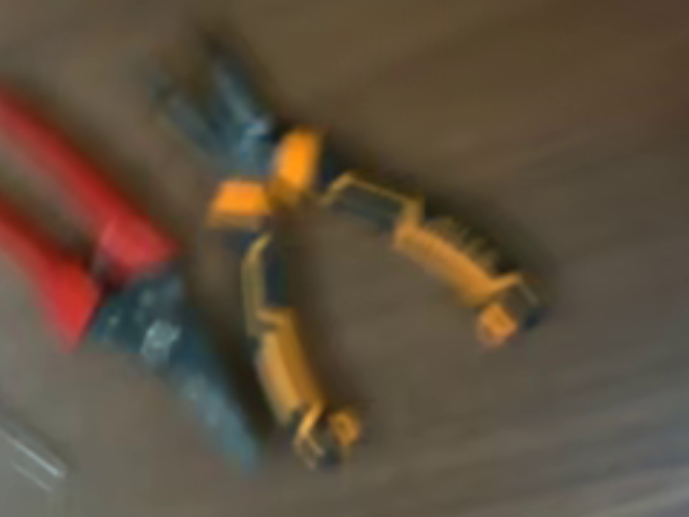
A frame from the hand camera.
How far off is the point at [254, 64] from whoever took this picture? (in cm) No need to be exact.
33 cm, roughly.
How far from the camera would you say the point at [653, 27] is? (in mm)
339 mm from the camera.
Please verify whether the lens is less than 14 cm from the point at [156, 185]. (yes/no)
no
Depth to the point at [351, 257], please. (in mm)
That's 338 mm.
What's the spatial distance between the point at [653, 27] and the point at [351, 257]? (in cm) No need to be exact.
It comes to 12 cm.
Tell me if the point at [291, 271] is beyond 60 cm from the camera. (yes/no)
no
